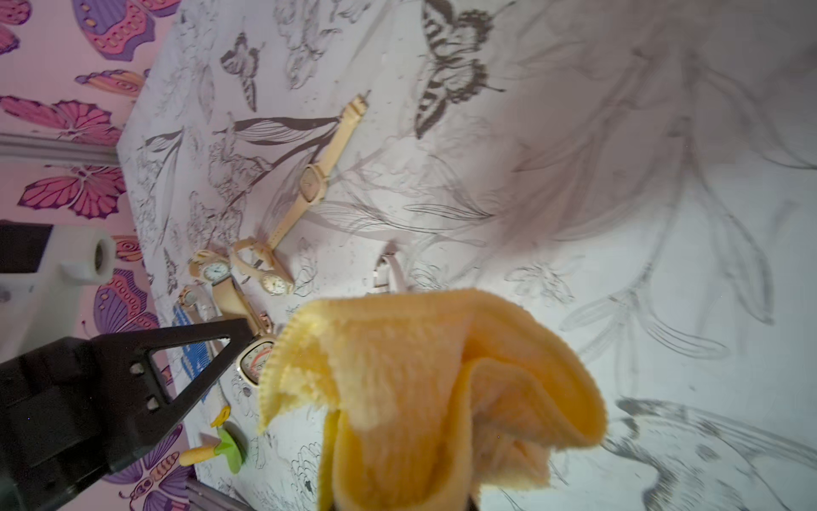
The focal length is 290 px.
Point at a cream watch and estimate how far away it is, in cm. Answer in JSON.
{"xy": [313, 183], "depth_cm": 28.1}
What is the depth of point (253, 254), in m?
0.370
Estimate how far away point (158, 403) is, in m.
0.168
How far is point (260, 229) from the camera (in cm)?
35.4
